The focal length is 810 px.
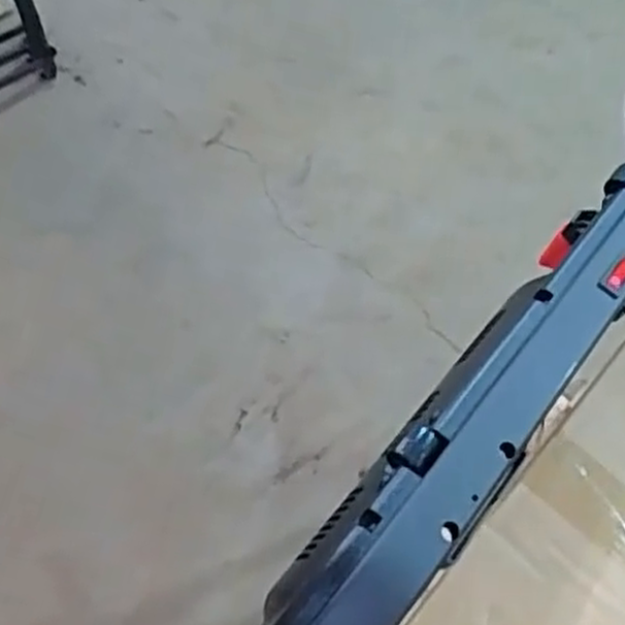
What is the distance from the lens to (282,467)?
1509 mm

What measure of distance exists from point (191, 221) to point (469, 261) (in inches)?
25.12

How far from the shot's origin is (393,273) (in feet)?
5.798

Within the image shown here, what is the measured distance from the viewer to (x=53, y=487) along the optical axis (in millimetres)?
1505

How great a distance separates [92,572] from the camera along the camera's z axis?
143.7 cm

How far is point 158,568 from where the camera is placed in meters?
1.437

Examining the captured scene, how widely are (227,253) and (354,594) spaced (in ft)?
4.732

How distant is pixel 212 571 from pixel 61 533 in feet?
0.907

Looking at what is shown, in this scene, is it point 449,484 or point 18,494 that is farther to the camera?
point 18,494

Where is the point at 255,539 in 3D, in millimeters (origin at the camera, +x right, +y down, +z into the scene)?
(-99, 397, 1450)

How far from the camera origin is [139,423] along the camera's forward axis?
1.574 m

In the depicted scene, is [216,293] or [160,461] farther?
[216,293]

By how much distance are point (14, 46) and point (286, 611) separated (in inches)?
79.24

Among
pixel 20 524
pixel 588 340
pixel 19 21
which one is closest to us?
pixel 588 340

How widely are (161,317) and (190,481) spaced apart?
1.197 feet

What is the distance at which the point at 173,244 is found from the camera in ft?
5.897

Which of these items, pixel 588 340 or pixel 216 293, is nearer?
pixel 588 340

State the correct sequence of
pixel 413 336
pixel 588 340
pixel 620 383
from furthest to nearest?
pixel 413 336 → pixel 620 383 → pixel 588 340

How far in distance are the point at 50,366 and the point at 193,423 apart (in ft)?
1.023

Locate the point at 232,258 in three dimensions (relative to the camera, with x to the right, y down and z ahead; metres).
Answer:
(-0.172, -0.119, 1.762)

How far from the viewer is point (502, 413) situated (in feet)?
1.324

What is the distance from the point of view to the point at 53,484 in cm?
150.9

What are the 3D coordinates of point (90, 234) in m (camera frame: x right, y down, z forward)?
(-0.488, -0.174, 1.814)
